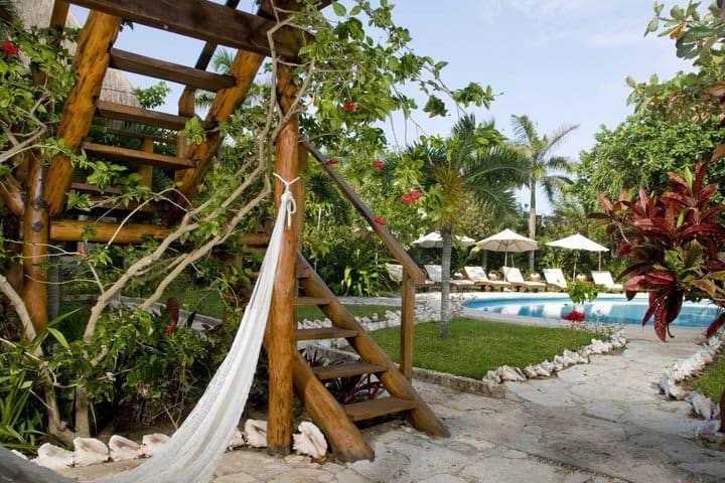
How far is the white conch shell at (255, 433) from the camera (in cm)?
291.8
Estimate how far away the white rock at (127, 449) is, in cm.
263.5
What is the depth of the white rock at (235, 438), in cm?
290.8
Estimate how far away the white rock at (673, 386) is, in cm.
405.1
